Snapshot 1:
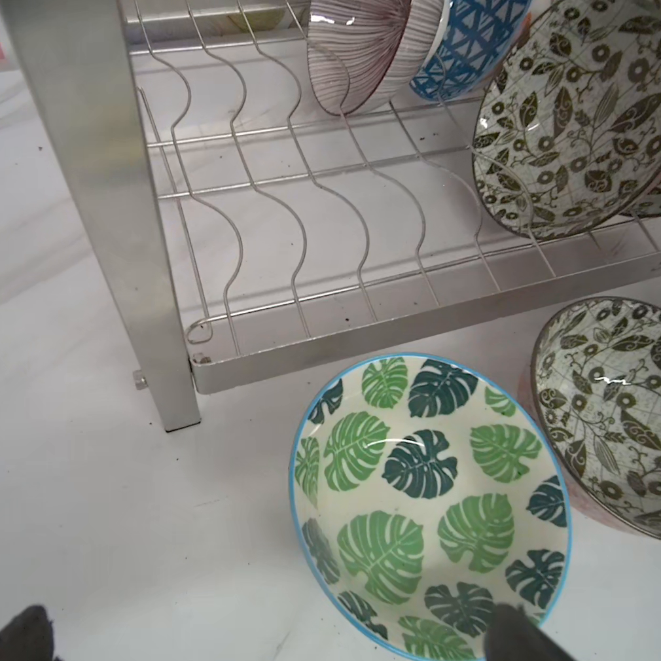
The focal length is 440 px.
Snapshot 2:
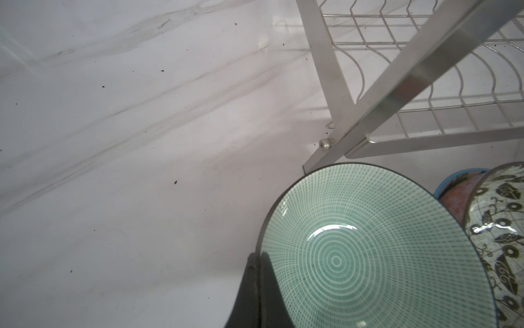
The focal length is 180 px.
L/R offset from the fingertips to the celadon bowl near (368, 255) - 0.075 meters to the right
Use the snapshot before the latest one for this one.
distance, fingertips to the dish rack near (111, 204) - 0.101 meters
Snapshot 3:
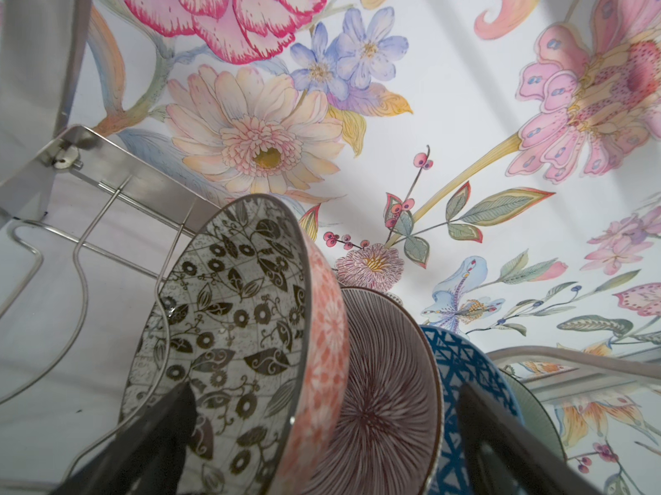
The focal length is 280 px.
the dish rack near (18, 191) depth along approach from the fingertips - 0.052 meters
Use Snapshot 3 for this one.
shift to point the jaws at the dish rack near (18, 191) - 0.125 meters to the left; 0.051 meters up
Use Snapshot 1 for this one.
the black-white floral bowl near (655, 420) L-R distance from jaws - 0.223 meters to the right
